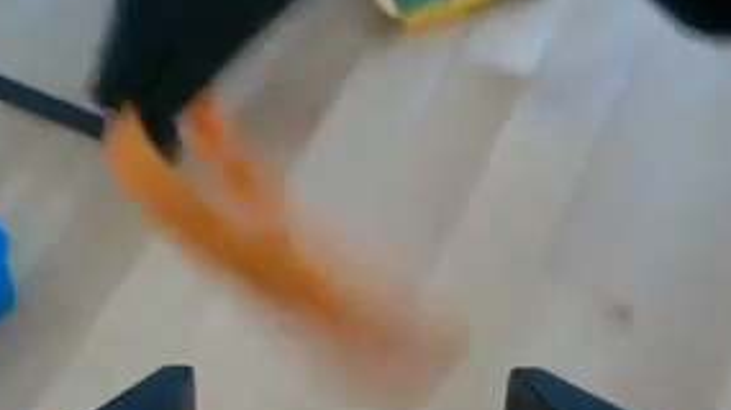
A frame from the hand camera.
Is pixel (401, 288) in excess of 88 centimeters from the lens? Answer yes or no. No
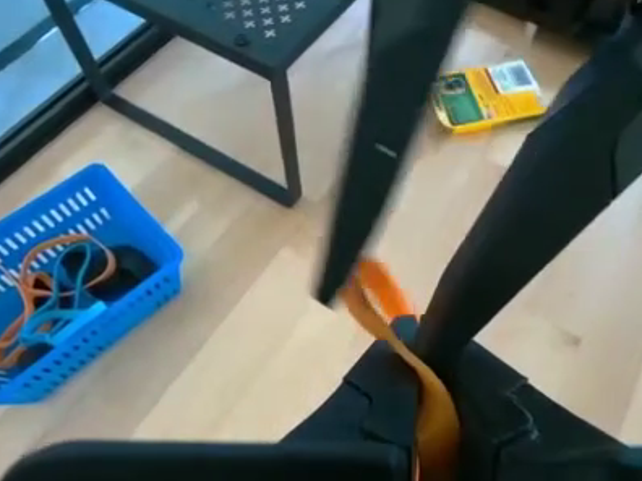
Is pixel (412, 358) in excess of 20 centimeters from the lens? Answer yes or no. No
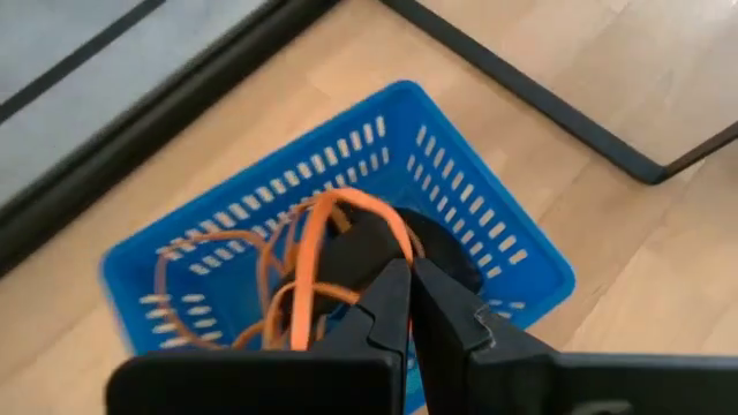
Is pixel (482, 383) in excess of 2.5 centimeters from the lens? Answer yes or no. Yes
